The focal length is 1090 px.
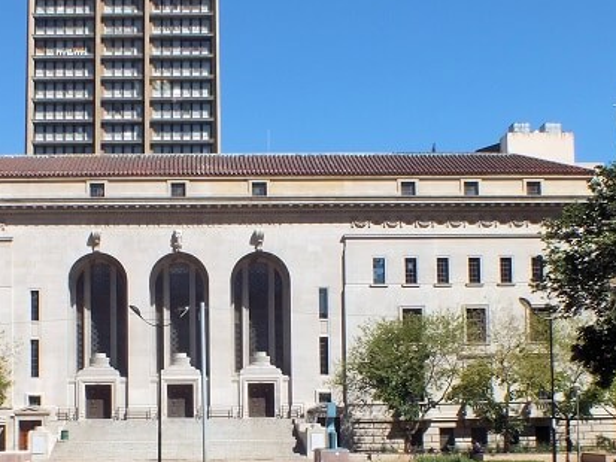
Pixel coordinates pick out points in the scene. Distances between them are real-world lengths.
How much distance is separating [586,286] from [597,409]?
40.9 metres

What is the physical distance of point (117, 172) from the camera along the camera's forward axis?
249ft

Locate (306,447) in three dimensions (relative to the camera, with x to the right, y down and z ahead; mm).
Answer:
(-70, 12534, 62693)

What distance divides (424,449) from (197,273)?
65.9 feet

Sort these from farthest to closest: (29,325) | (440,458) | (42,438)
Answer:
(29,325) > (42,438) > (440,458)

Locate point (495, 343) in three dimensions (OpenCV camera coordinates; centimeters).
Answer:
(1152, 698, 6846)

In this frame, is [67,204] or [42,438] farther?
[67,204]

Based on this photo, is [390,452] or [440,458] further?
[390,452]

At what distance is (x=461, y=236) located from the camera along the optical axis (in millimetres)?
74216

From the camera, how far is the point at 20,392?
231ft

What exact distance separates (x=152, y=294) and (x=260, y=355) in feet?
28.6

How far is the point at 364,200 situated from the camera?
74.3 m

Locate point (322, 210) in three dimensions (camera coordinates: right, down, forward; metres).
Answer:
(0.97, -1.35, 74.81)

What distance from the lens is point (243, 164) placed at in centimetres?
7986

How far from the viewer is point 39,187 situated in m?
73.5

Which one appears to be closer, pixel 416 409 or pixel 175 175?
pixel 416 409

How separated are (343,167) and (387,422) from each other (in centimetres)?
1964

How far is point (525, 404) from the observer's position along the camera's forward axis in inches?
2464

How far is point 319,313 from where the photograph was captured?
7428 cm

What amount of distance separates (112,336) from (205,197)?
39.1ft

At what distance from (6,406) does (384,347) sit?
2525cm

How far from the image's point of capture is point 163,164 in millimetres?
78496

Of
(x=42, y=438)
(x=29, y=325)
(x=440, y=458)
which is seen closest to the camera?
(x=440, y=458)
